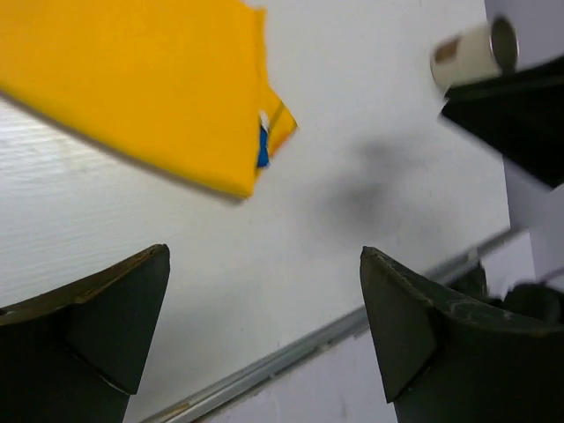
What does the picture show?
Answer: A folded yellow-orange cloth lies on a pale tabletop, with dark gripper parts at the bottom and right of the view and a cup-like object at the top right.
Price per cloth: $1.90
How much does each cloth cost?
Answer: Each cloth costs $1.90.
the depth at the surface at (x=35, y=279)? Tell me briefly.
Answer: Around 23.4 cm.
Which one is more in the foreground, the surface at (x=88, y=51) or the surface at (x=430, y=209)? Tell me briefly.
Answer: The surface at (x=88, y=51), I think.
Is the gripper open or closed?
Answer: Open
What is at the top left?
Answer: A yellow-orange cloth
